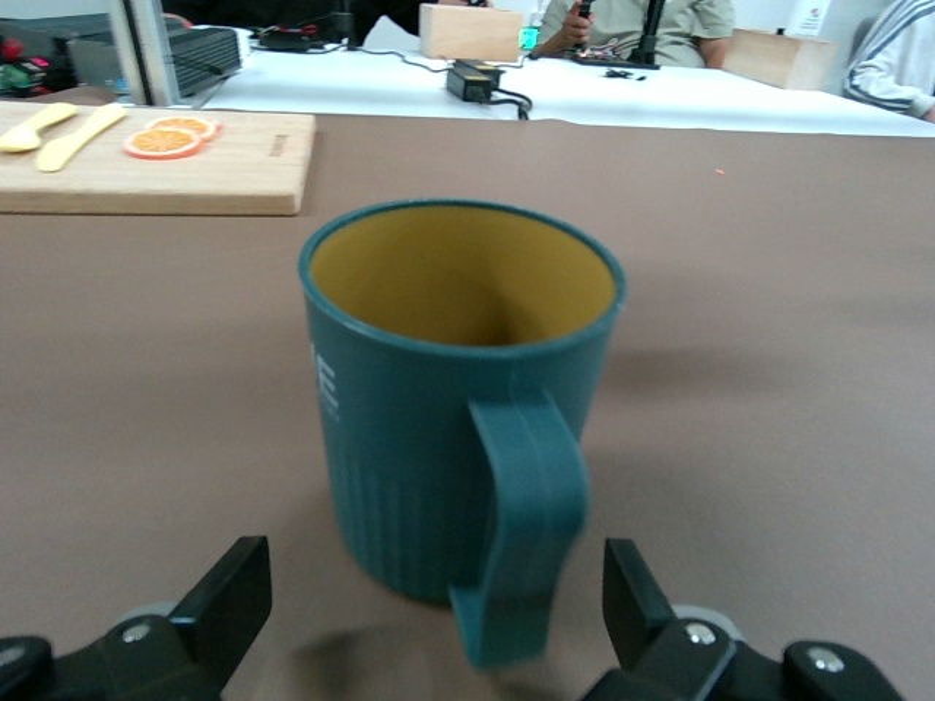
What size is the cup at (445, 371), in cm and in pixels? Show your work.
True size ≈ 12.0 cm
Edges: (405, 594), (476, 202)
Size in the image = sqrt((476 - 405)^2 + (594 - 202)^2) = 398 px
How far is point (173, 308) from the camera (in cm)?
29.0
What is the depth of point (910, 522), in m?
0.209
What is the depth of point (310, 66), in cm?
96.0
